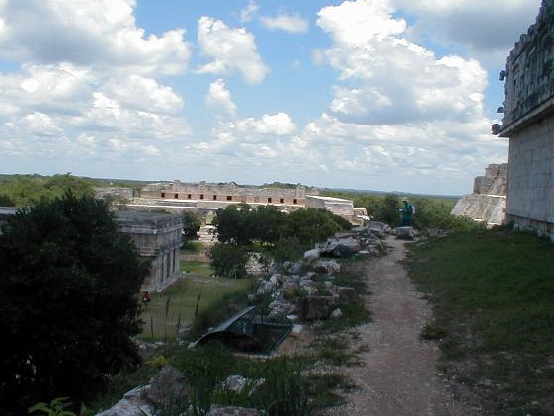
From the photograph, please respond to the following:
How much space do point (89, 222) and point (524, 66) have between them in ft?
40.4

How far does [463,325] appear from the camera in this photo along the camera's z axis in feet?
25.4

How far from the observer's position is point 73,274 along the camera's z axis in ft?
32.0

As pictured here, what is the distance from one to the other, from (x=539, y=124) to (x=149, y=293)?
15.3 meters

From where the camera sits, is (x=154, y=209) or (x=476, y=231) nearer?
(x=476, y=231)

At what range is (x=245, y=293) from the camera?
11.5m

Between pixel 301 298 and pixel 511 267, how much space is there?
13.2ft

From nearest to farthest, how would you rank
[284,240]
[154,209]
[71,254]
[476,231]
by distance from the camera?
[71,254], [476,231], [284,240], [154,209]

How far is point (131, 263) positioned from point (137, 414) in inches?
270

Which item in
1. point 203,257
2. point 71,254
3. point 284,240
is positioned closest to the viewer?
point 71,254

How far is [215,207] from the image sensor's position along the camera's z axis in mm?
61126

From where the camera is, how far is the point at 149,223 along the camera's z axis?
24.1 metres

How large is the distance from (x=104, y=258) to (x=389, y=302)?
5.17 m

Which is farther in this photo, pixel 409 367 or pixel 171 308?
pixel 171 308

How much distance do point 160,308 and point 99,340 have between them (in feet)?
32.8

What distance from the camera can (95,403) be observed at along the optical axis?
6536 mm

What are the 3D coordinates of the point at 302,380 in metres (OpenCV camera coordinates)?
(0.24, 1.62, 5.51)

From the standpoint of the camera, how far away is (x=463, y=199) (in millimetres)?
40118

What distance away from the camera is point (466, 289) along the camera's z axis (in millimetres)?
9829

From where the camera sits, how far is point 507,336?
6717 mm

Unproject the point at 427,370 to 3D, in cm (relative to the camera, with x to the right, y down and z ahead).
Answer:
(156, 168, 612)

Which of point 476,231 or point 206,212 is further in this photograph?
point 206,212

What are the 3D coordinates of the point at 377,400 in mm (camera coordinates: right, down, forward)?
(896, 1714, 5241)
